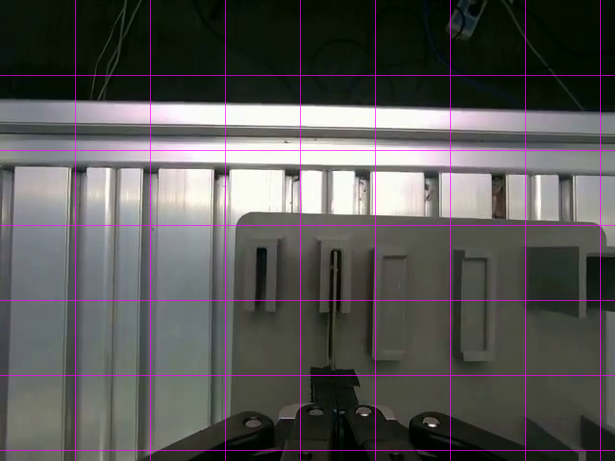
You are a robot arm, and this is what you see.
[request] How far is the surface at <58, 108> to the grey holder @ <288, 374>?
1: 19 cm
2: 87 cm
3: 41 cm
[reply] 1
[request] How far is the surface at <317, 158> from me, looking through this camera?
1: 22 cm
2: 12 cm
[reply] 1
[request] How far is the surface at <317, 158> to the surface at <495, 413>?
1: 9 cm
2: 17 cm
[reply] 2
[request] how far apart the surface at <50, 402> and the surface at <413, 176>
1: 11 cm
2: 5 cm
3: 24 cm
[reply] 3
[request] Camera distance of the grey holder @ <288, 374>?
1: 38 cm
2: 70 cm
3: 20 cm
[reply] 3
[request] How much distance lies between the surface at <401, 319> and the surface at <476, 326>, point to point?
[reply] 4 cm
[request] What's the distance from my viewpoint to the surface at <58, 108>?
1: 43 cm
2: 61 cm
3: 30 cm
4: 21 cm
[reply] 4
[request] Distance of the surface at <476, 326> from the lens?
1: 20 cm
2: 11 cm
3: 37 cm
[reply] 1
